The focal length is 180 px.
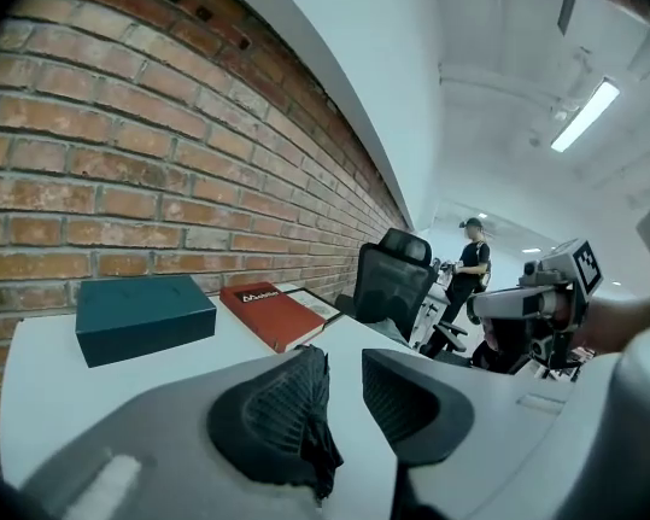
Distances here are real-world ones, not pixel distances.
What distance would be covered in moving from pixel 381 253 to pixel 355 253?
22.6cm

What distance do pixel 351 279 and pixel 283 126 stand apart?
3.786 ft

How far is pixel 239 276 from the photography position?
524mm

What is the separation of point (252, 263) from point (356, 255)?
87.4cm

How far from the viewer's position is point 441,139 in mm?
2016

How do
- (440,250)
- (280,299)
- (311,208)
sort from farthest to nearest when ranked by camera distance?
(440,250), (311,208), (280,299)

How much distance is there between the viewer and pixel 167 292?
288 mm

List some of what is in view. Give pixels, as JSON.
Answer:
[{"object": "umbrella", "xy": [315, 407]}]

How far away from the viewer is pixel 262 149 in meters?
0.43

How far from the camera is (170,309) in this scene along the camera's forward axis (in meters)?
0.25

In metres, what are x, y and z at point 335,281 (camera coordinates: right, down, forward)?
(0.070, 0.140, 1.160)

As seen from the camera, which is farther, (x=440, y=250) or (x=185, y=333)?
(x=440, y=250)

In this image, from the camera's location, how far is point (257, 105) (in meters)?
0.36

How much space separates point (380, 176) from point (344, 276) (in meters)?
0.73

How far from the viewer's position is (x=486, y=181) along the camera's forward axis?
2.15 meters

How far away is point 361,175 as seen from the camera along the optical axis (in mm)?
914

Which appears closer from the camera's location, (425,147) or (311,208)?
(311,208)

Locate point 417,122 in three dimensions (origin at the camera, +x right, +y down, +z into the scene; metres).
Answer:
(0.614, -0.935, 0.972)
